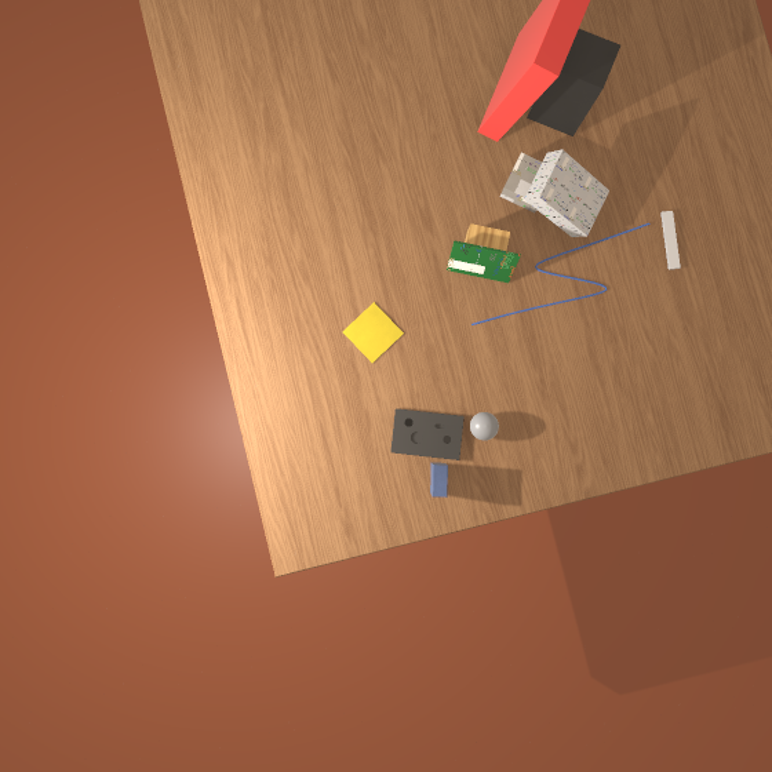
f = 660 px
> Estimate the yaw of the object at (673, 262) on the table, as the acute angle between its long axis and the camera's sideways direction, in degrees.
84
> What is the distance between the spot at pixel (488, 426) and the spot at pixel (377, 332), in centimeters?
22
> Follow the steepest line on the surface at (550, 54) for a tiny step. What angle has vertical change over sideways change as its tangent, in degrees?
11
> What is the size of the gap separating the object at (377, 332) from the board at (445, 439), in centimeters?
8
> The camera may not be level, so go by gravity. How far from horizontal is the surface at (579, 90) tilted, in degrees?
90
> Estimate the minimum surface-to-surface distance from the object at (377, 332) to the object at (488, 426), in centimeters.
17
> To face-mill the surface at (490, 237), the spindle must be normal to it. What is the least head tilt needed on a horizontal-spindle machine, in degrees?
90
